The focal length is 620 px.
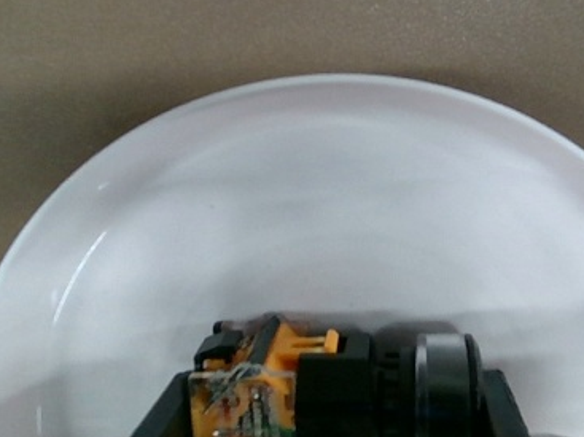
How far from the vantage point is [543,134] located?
0.447 feet

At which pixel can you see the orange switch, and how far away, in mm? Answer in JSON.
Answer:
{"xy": [249, 423], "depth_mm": 145}

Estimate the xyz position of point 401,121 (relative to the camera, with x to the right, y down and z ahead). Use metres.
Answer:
(0.026, -0.023, 0.143)

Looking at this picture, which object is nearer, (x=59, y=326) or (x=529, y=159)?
(x=529, y=159)

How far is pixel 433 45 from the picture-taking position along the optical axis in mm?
145

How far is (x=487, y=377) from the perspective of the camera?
0.15 meters

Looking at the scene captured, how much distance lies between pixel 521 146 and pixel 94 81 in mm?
105

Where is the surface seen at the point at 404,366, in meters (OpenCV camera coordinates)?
(0.027, 0.035, 0.145)

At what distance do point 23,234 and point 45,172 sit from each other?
0.96 inches

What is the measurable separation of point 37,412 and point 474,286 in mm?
115

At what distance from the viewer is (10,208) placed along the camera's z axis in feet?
0.55

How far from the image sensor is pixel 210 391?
14.9 centimetres

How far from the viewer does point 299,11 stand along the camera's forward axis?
0.15 metres

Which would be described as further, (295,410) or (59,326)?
(59,326)

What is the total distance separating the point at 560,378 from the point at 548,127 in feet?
0.22

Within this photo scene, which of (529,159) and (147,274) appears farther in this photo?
(147,274)

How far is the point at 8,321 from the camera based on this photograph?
0.16 meters

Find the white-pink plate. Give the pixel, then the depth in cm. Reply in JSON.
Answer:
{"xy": [344, 185], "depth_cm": 15.0}

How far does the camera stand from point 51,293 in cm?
16.1
